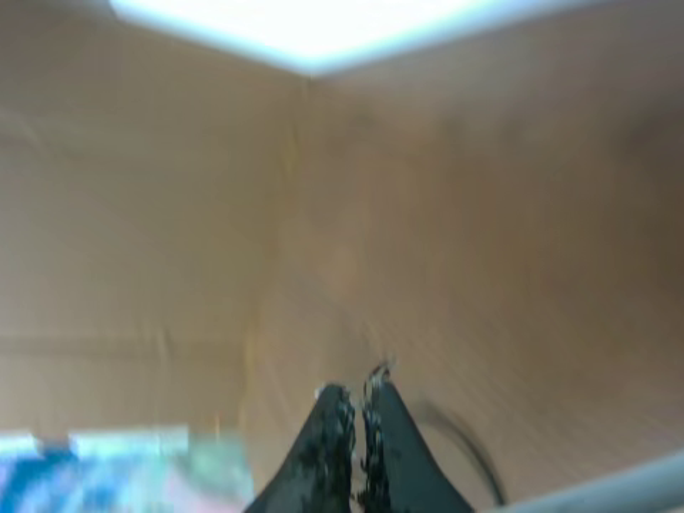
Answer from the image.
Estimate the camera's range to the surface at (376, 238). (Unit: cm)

Roughly 55.8 cm from the viewpoint.

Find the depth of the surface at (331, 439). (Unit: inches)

About 2.9 in.

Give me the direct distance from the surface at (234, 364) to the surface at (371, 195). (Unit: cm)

They're about 60.3 cm apart.

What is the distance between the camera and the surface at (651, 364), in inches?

It's roughly 9.8 in from the lens.

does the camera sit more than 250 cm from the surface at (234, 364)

No

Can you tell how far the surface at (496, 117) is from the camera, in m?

0.388 m, roughly.

